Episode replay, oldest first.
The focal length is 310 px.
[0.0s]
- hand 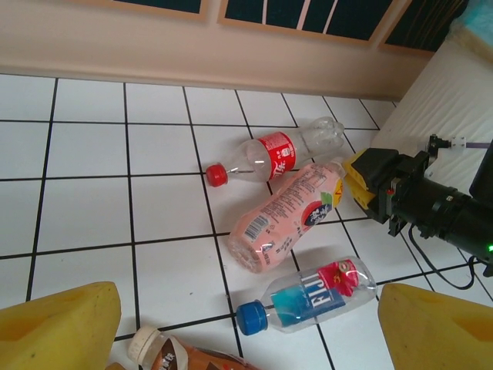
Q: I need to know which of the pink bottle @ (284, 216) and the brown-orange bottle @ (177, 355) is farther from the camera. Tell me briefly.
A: Looks like the pink bottle.
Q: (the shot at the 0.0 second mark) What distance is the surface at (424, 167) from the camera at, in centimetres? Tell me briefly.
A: That's 34.6 centimeters.
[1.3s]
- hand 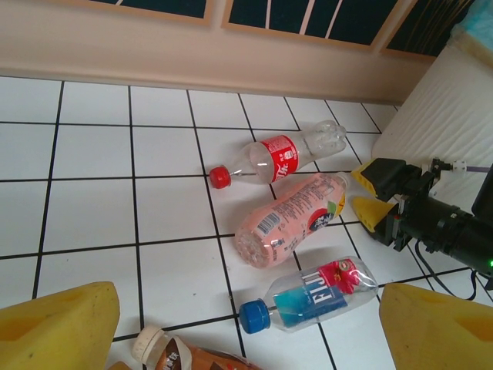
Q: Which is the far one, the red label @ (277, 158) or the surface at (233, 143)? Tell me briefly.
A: The surface at (233, 143) is the farther one.
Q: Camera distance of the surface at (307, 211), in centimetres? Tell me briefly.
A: About 38.2 centimeters from the camera.
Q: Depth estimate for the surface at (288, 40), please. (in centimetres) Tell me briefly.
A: About 57.2 centimeters from the camera.
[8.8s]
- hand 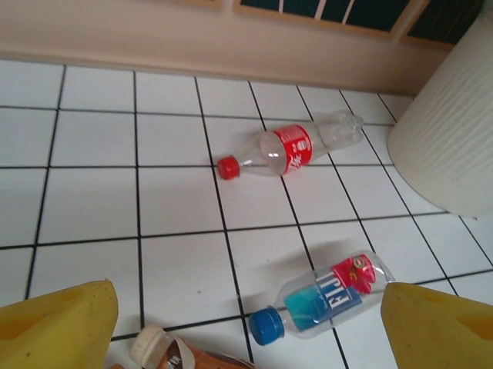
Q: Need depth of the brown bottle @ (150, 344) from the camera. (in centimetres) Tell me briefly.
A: That's 25.5 centimeters.
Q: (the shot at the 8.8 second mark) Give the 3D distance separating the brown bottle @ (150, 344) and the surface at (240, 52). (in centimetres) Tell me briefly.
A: Around 49.0 centimeters, point to point.
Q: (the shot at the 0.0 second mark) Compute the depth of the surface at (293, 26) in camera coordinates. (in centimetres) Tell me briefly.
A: Close to 55.3 centimeters.
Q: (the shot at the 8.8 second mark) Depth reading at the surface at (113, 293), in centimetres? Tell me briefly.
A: Roughly 9.3 centimeters from the viewpoint.
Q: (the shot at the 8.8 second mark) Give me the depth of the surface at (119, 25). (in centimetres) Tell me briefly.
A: Estimated at 47.0 centimeters.
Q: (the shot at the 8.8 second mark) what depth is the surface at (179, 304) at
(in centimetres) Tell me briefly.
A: 30.9 centimeters.
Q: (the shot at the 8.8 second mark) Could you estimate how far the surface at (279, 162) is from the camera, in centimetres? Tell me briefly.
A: The surface at (279, 162) sits about 41.4 centimeters away.
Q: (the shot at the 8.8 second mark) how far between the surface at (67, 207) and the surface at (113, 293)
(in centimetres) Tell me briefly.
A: Roughly 28.9 centimeters in a straight line.
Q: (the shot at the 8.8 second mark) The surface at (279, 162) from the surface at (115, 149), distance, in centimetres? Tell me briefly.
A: Best guess: 21.9 centimeters.
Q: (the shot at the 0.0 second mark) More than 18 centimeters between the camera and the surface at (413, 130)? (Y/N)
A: Y.
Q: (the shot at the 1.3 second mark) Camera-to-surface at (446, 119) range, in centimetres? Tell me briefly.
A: Its depth is about 42.4 centimeters.
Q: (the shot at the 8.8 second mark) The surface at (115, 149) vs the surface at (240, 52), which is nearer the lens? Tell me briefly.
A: The surface at (115, 149) is closer.
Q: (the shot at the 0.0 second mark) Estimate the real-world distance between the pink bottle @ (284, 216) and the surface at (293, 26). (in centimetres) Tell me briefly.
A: The distance is about 38.1 centimeters.
